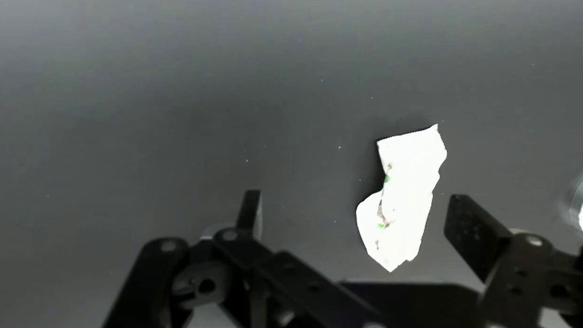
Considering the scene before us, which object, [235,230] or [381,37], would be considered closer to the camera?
[235,230]

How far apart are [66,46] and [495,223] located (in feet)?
1.32

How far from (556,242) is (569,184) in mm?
117

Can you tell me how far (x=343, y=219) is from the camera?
50.2 cm

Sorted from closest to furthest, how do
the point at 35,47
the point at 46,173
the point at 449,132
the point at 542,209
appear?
1. the point at 35,47
2. the point at 46,173
3. the point at 449,132
4. the point at 542,209

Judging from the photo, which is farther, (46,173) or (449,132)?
(449,132)

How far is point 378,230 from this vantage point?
50.2 centimetres

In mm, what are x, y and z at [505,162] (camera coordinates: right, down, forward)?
(318, -2, 513)

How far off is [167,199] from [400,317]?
402 mm

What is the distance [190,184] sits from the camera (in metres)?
0.44

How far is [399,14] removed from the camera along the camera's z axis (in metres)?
0.40

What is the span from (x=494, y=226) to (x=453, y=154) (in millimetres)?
397

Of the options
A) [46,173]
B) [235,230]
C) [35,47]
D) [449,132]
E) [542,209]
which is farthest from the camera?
[542,209]

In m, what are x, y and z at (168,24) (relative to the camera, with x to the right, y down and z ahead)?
(-0.129, -0.146, 0.360)

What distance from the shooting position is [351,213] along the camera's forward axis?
1.638 feet

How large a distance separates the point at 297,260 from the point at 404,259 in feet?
1.62

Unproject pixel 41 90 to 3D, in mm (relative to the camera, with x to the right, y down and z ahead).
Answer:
(-264, -77, 364)

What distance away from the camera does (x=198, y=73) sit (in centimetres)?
38.5

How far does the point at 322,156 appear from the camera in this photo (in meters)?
0.45

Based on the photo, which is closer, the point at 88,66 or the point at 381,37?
the point at 88,66

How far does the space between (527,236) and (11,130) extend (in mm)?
466

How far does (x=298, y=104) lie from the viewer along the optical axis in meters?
0.42

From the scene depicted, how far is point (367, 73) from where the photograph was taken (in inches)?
16.54
